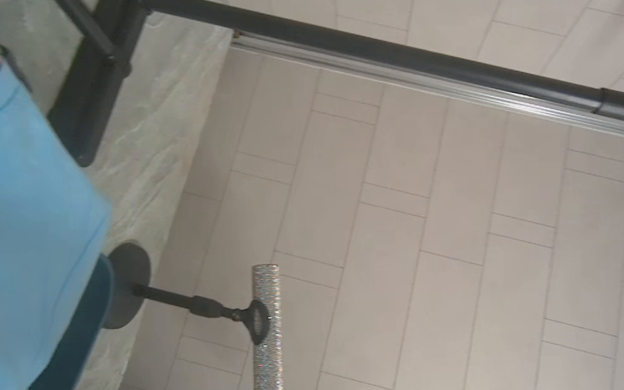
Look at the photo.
### Does the spot at (445, 12) or the spot at (408, 154) sit farther from the camera?
The spot at (408, 154).

### The spot at (372, 55) is how far from the camera, in millimetres?
Approximately 465 mm.

### Between the spot at (606, 67) and the spot at (554, 125), which is at greater depth?
The spot at (554, 125).

### What's the camera depth reading for the spot at (389, 246), in millimetres?
Approximately 757 mm.

### How far from the camera would you say the spot at (356, 214) is, in millimetres?
Approximately 777 mm.

